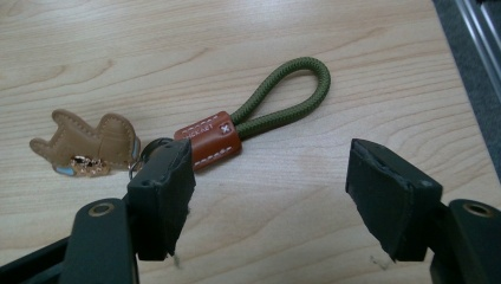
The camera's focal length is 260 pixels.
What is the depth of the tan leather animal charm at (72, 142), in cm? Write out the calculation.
Actual size ≈ 5.4 cm
Edge pixels: (33, 139), (139, 149)
Size in the image = √((139 − 33)² + (149 − 139)²) = 106 px
Distance from the camera = focal length × actual size ÷ size in the image = 260 × 5.4 ÷ 106 = 13.2 cm
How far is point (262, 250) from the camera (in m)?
0.131
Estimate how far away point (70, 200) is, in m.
0.146
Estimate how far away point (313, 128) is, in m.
0.148
